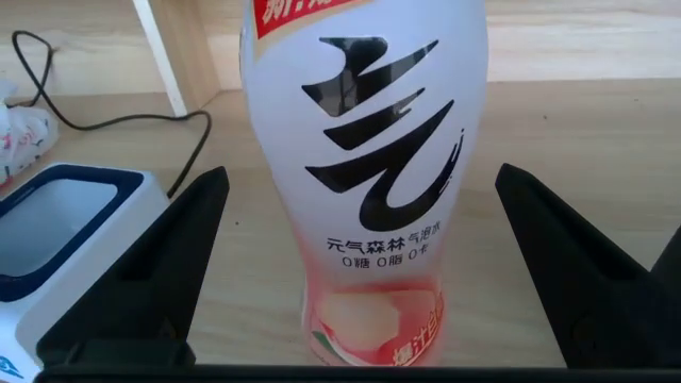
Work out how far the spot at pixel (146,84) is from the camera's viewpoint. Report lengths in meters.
about 0.539 m

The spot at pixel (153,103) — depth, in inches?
about 19.8 in

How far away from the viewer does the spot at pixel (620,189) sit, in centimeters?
about 27.3 cm

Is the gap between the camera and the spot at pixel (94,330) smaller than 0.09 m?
yep

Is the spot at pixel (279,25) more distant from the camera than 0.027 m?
yep

